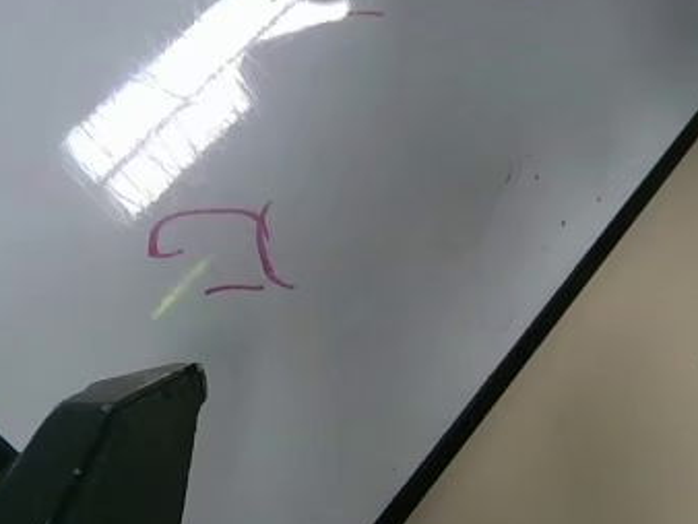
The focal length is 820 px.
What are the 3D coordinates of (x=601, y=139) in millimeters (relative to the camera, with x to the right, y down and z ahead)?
(58, -28, 186)

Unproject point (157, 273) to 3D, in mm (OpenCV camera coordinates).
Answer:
(-34, 2, 148)

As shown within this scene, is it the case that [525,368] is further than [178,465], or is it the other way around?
[525,368]

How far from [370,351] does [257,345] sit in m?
0.022

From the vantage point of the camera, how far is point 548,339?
179mm

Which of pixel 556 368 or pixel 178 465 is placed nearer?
pixel 178 465

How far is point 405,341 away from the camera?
0.519 feet

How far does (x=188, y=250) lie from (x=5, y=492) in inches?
3.41

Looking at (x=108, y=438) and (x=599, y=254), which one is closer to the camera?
(x=108, y=438)

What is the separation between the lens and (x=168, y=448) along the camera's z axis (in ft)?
0.296

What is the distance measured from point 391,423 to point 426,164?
5.5cm

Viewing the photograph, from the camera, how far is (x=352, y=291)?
15.8 centimetres

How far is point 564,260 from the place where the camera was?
17.5 centimetres

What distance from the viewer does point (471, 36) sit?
0.182 meters

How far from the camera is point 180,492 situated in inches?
3.71

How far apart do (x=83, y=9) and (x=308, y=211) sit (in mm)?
55

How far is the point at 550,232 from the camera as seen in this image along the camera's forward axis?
0.176 m

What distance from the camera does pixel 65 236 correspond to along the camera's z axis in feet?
0.474

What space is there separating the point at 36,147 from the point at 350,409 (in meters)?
0.072

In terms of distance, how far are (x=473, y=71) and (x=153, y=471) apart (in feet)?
0.408

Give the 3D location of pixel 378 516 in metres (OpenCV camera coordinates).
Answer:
(0.006, 0.047, 0.146)
